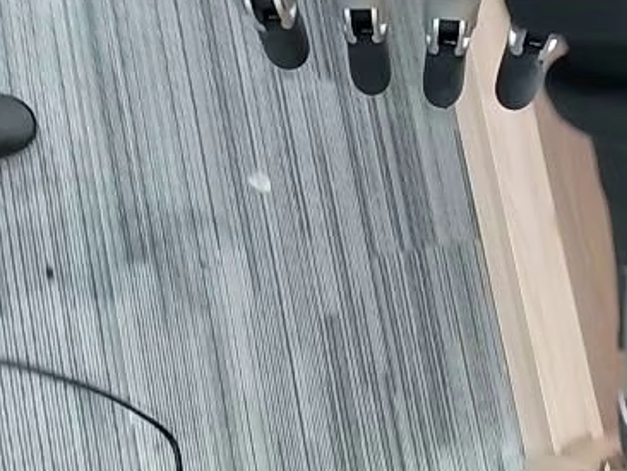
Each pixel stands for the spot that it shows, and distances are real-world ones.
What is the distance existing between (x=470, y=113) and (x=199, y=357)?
52.6 centimetres

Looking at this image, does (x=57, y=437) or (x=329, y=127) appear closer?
(x=57, y=437)

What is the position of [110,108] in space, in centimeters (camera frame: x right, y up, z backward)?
(-22.6, 14.5, -66.2)

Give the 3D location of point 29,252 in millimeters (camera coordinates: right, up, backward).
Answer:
(-287, -18, -613)

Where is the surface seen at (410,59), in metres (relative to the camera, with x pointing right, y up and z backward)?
(0.154, 0.280, -0.833)

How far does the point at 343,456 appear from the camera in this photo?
2.263ft

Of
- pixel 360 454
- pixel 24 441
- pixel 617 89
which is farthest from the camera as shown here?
pixel 360 454

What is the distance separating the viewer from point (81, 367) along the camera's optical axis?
610mm

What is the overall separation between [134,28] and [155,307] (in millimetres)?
333

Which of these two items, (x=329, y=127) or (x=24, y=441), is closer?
(x=24, y=441)

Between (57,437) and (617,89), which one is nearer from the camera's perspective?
(617,89)

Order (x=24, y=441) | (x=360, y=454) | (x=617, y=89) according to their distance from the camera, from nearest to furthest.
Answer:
1. (x=617, y=89)
2. (x=24, y=441)
3. (x=360, y=454)

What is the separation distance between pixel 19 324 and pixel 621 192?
63.5 centimetres

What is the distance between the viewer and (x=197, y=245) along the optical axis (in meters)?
0.671

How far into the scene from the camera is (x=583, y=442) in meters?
0.727

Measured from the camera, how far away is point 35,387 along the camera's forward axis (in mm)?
594

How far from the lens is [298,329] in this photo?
2.287ft

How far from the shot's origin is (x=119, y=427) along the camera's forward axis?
2.009 feet

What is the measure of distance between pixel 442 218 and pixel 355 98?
0.733 feet

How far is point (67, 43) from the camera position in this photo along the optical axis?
0.659m

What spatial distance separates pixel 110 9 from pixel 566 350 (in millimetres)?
767

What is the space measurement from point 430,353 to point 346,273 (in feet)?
0.576

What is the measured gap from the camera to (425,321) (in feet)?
2.512
